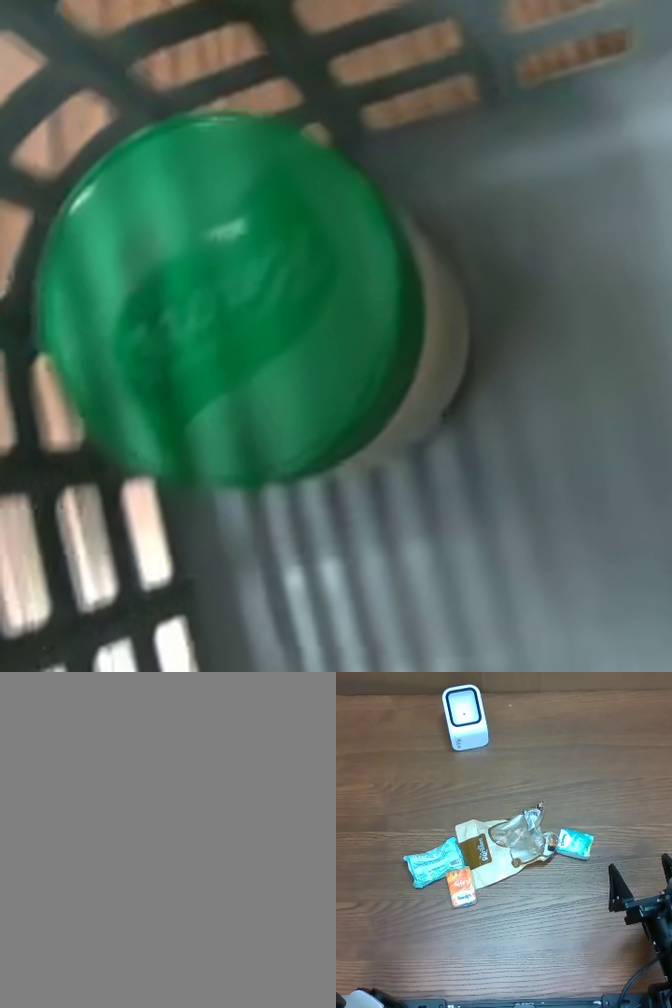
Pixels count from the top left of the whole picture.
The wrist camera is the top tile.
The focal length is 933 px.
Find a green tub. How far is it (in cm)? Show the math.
Location: (224, 302)
Opposite edges: (251, 115), (251, 484)
Span in pixels = 484 − 115 = 369 px
Physical span ≈ 6.3 cm
Depth = focal length × physical span / span in pixels = 933 × 6.3 / 369 = 15.9 cm
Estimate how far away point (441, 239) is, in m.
0.237
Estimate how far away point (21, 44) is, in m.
0.156
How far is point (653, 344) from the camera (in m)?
0.230
